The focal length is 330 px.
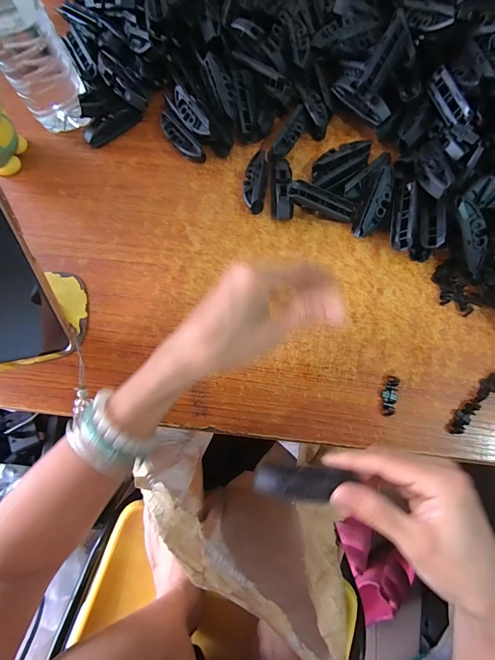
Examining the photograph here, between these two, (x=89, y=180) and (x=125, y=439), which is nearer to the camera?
(x=125, y=439)

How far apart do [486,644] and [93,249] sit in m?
0.439

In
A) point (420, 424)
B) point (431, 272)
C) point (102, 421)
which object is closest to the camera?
point (102, 421)

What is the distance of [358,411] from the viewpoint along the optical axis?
294mm

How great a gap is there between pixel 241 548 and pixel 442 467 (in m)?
0.317

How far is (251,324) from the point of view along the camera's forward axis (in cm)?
21.1

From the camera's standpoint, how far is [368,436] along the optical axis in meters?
0.287

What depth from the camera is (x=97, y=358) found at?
12.17 inches

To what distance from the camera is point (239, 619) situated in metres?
0.420

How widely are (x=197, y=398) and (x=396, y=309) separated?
209 millimetres

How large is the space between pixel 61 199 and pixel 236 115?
0.214m

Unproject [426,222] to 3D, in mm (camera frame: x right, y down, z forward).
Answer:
(170, -102, 309)

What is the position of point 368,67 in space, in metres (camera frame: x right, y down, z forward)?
(0.122, -0.264, 0.328)

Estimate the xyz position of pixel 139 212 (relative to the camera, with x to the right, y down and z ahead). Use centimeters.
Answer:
(-11.7, -12.7, 35.4)

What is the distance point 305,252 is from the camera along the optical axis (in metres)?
0.336

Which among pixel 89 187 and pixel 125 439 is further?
pixel 89 187

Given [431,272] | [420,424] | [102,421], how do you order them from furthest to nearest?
[431,272]
[420,424]
[102,421]

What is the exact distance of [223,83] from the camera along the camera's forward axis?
1.136 ft

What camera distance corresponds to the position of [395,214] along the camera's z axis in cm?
32.0

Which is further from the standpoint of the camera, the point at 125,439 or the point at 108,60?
the point at 108,60

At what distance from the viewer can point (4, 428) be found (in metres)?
0.569

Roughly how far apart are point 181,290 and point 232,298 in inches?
5.14

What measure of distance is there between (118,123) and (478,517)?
0.485 metres
